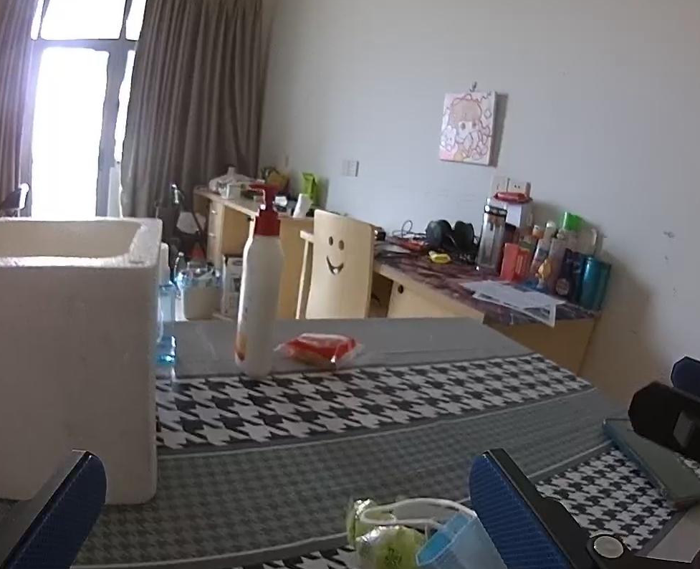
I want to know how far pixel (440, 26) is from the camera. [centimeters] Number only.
177
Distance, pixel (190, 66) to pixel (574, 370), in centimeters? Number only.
363
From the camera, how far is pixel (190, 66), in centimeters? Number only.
333
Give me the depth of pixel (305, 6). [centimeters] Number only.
296
